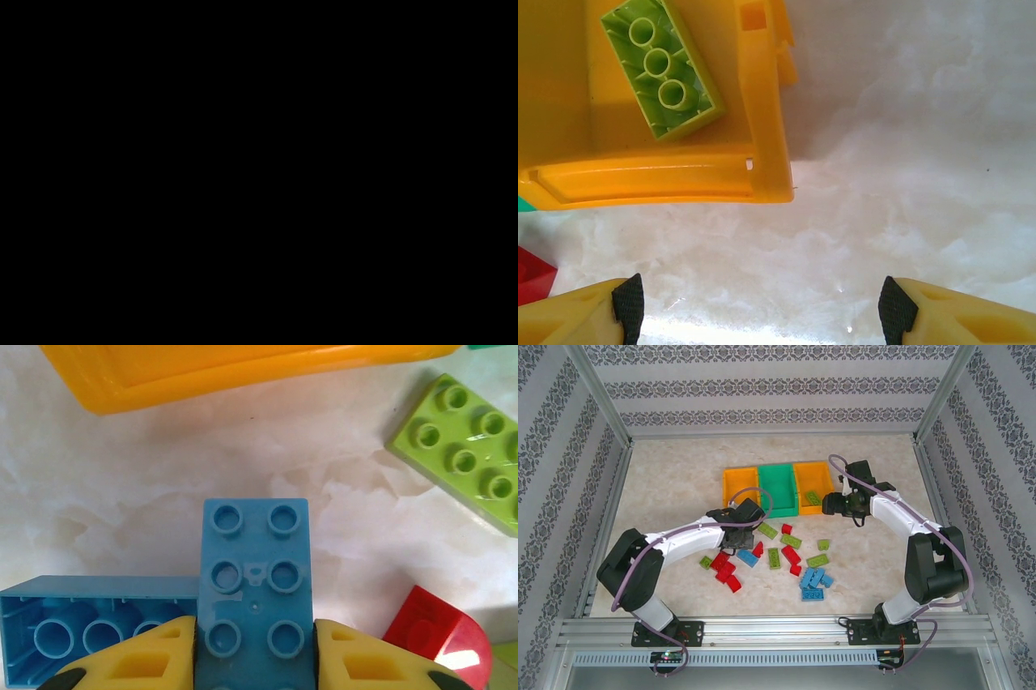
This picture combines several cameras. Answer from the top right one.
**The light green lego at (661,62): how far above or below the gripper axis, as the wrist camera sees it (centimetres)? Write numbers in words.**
five centimetres up

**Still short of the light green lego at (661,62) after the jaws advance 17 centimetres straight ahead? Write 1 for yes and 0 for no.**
0

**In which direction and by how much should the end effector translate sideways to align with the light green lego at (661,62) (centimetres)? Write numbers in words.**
four centimetres to the left

